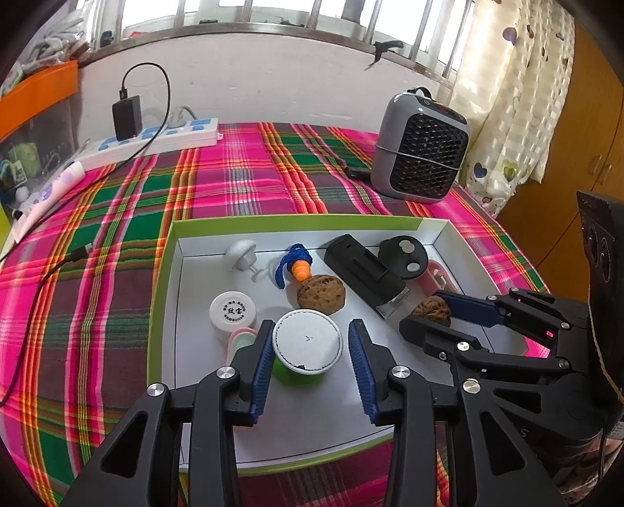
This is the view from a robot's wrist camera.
the point at x=451, y=88 distance to camera (inches): 17.5
camera-to-point at x=353, y=233 distance (inches): 7.5
depth at the point at x=286, y=447 (inches): 3.9
direct distance the point at x=372, y=316–the point at x=353, y=233 (inches): 2.7
z offset the point at x=235, y=85 from the point at x=254, y=231 (inches): 8.3
